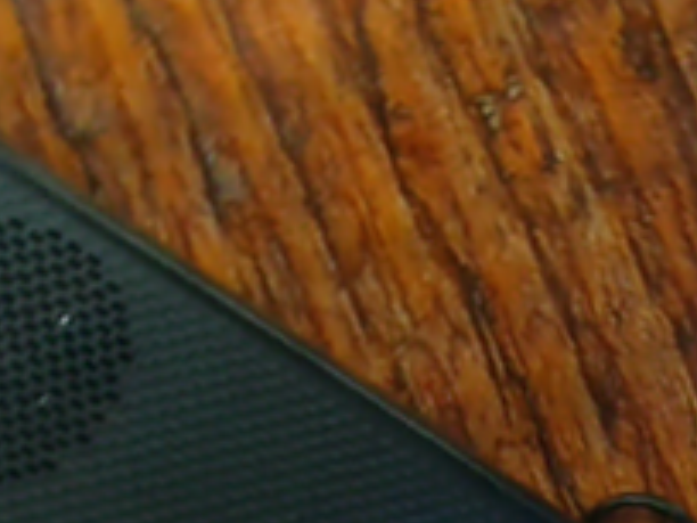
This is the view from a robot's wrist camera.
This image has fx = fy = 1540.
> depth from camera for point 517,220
32.9 cm
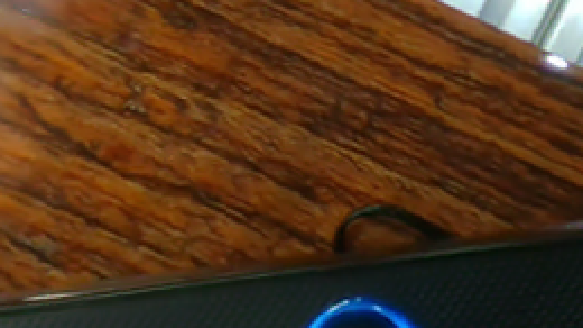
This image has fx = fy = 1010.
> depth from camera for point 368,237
36.1 cm
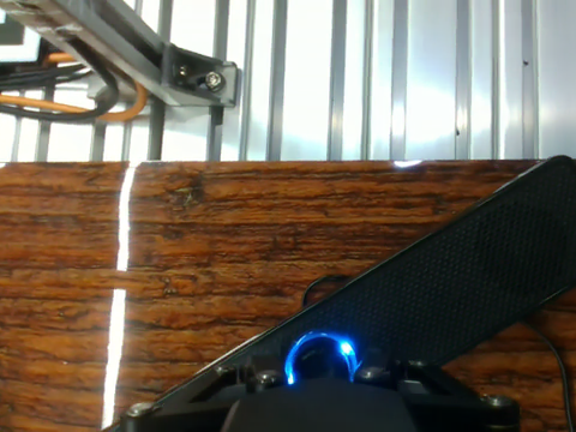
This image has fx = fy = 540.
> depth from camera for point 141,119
37.5 cm
